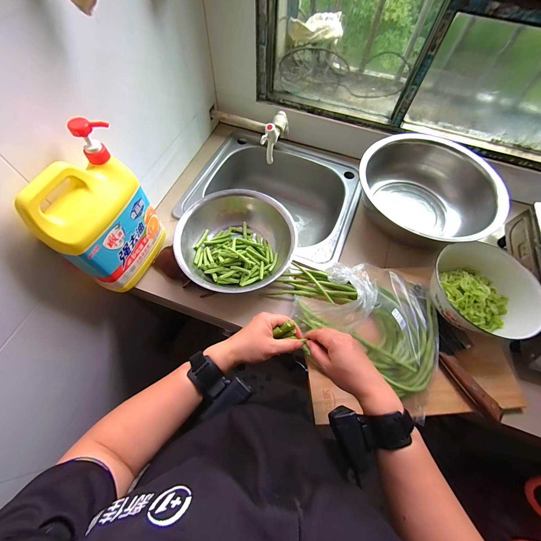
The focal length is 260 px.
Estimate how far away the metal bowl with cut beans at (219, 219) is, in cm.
57.8
